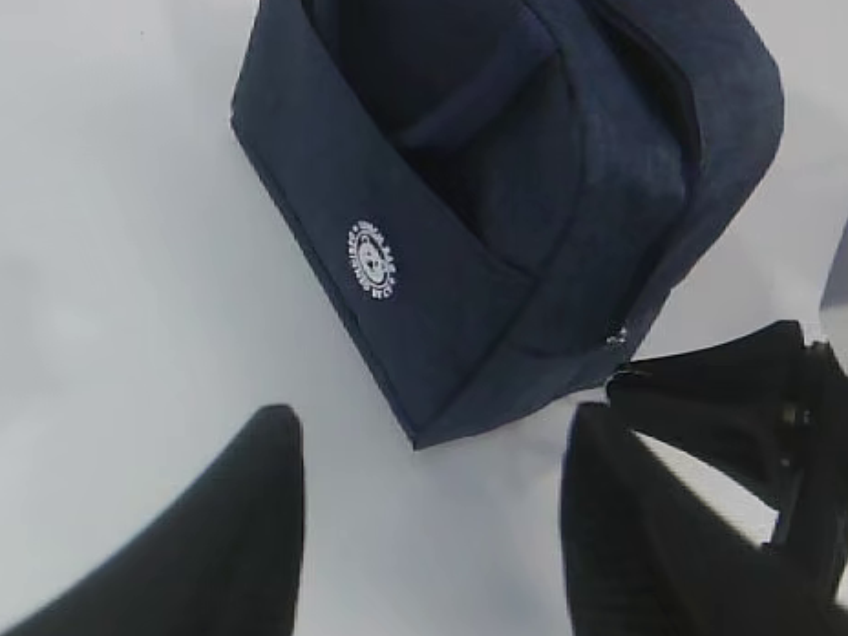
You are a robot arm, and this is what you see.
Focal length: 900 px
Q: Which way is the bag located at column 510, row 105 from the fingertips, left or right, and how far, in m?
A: Right: 0.027 m
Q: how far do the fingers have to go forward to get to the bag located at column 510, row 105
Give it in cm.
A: Approximately 18.9 cm
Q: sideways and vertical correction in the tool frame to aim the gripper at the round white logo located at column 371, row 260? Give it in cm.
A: Left: 2.3 cm and down: 7.4 cm
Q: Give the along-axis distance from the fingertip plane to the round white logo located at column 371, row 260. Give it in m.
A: Approximately 0.247 m
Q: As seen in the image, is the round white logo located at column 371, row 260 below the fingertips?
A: No
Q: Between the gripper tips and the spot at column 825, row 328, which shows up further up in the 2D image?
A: The spot at column 825, row 328
